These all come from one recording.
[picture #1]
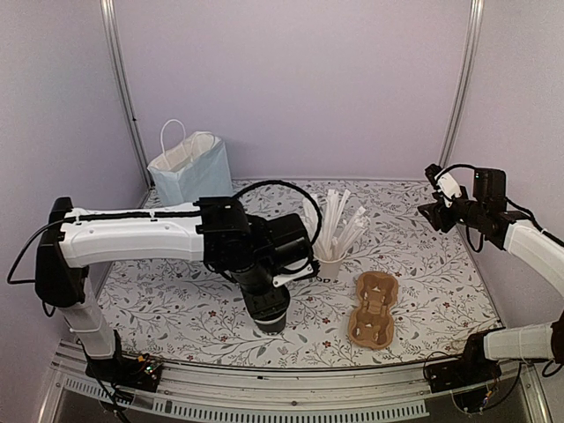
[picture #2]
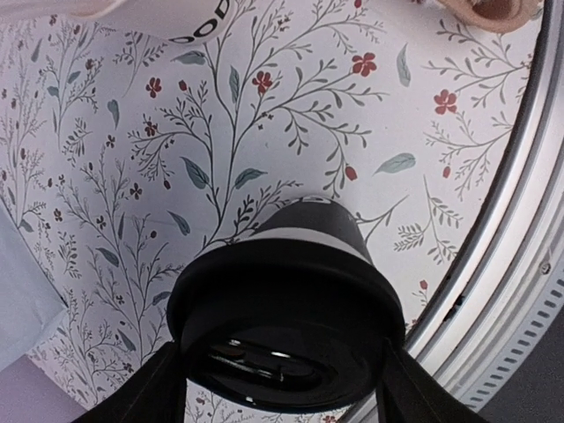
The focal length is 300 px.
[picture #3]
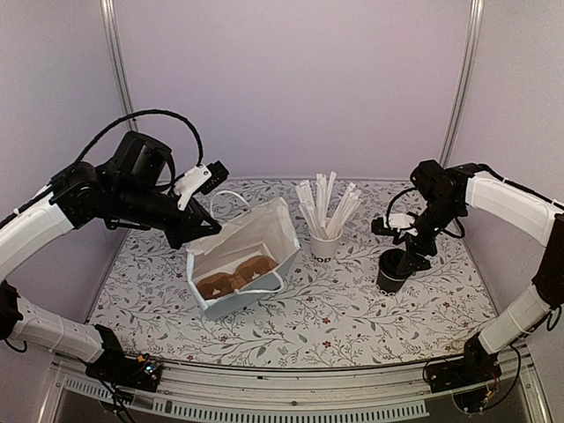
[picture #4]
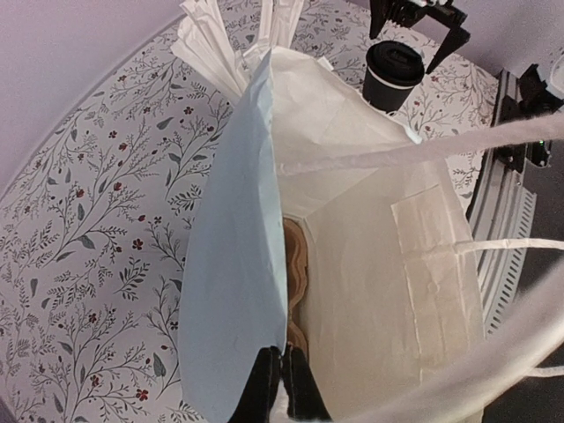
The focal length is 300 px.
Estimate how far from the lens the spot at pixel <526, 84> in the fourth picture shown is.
About 0.370 m.
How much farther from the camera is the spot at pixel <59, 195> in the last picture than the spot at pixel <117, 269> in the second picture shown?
0.139 m.
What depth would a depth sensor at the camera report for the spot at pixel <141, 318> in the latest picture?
About 0.350 m.
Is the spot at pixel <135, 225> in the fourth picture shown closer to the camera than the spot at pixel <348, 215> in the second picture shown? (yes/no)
No.
